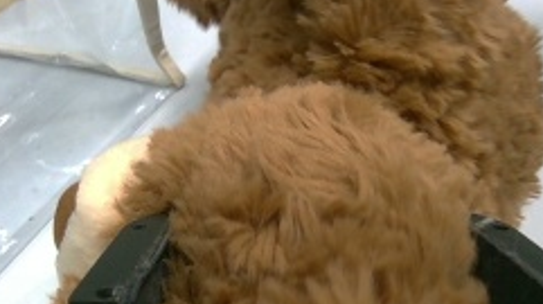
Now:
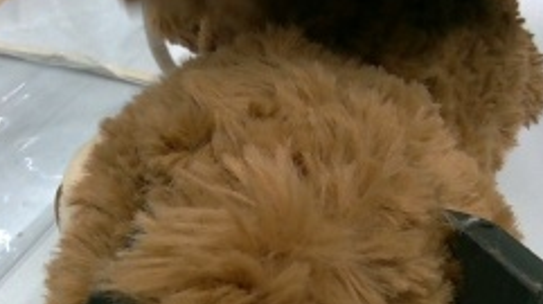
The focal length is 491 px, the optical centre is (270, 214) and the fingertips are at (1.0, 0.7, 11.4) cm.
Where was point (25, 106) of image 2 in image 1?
[32, 104]
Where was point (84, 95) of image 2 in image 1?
[87, 92]
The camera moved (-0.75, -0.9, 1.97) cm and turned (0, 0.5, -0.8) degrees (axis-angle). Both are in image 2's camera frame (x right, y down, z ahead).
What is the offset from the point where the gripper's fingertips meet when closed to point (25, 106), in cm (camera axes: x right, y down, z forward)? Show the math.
Match in image 1: (32, 104)
Lens distortion: small
With the camera's turn undone = (32, 104) rotated by (0, -0.5, 0.8) degrees = (28, 100)
Disparity in y = 100 - 106 = -6 px, too small to triangulate
Depth: about 31.2 cm
Right of the camera = (x - centre x) * depth / focal length = (25 - 270) * 31.2 / 491 = -15.6 cm
Down from the camera = (y - centre y) * depth / focal length = (106 - 214) * 31.2 / 491 = -6.9 cm
From the fingertips = (right, down, depth) - fingertips = (-15.6, -6.9, 31.2) - (1.0, 0.7, 11.4) = (-16.6, -7.6, 19.8) cm
If I closed now, would that point be between the fingertips? no
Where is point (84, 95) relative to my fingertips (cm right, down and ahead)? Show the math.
Match in image 1: (87, 92)
Lens distortion: small
With the camera's turn undone = (87, 92) rotated by (0, -0.5, 0.8) degrees = (84, 89)
Disparity in y = 89 - 95 = -6 px, too small to triangulate
Depth: about 31.9 cm
Right of the camera = (x - centre x) * depth / focal length = (84 - 270) * 31.9 / 491 = -12.1 cm
Down from the camera = (y - centre y) * depth / focal length = (95 - 214) * 31.9 / 491 = -7.7 cm
From the fingertips = (right, down, depth) - fingertips = (-12.1, -7.7, 31.9) - (1.0, 0.7, 11.4) = (-13.1, -8.4, 20.5) cm
If I closed now, would that point be between the fingertips? no
